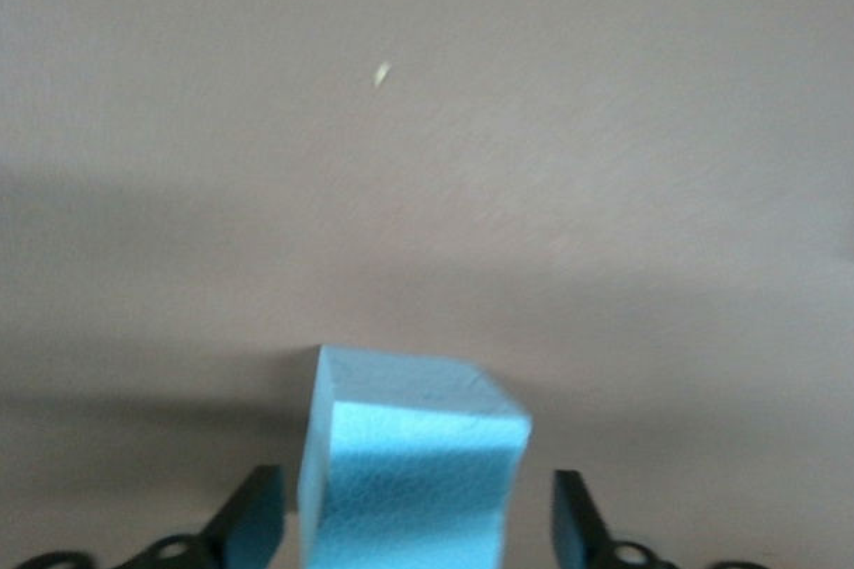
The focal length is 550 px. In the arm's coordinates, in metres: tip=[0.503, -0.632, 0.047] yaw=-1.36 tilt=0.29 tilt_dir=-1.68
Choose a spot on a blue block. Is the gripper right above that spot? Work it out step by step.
Blue block: at (408, 488)
Spot straight below the gripper: (418, 509)
Offset right in the image ≈ -0.005 m
Offset up in the image ≈ 0.014 m
Image right, in the arm's axes = (cos(yaw), sin(yaw)) = (cos(-1.36), sin(-1.36)) = (0.209, -0.978)
Image up, in the arm's axes = (-sin(yaw), cos(yaw)) = (0.978, 0.209)
Move = offset right * image right + offset up * image up = -0.005 * (0.209, -0.978) + 0.014 * (0.978, 0.209) = (0.013, 0.008) m
Goal = tip + move = (0.503, -0.632) + (0.013, 0.008) = (0.516, -0.624) m
Length of the move = sqrt(0.013^2 + 0.008^2) = 0.015 m
Lined up (within 0.02 m)? 0.015 < 0.02, so yes
